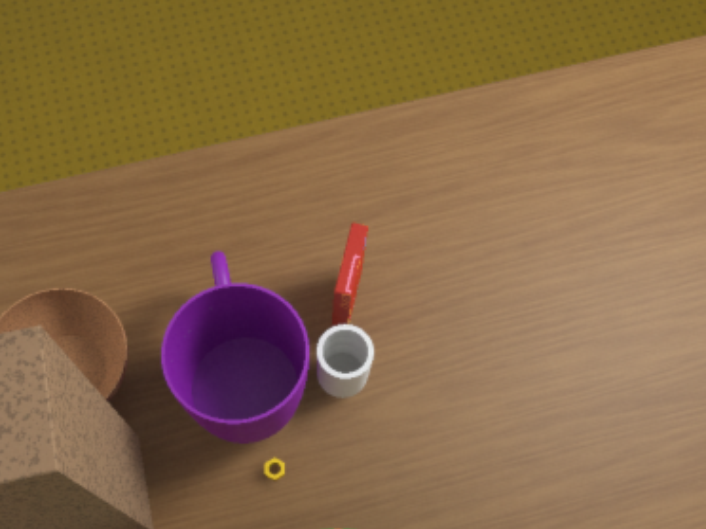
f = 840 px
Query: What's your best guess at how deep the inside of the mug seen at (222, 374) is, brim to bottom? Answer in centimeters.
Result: 8
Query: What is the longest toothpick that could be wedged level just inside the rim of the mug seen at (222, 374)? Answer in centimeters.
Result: 9
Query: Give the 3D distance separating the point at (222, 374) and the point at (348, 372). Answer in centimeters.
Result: 9
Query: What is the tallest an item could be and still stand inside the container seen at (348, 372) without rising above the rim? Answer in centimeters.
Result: 5
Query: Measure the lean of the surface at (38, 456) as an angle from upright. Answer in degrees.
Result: 90
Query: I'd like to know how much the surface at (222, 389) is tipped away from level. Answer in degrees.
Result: 0
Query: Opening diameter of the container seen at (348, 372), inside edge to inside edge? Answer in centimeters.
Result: 3
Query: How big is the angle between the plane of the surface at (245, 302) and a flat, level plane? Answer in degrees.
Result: 87
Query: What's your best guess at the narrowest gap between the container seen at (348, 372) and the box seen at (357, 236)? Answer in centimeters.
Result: 1
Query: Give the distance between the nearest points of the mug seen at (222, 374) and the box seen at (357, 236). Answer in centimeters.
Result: 3
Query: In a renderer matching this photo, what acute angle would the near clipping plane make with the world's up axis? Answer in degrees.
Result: 66
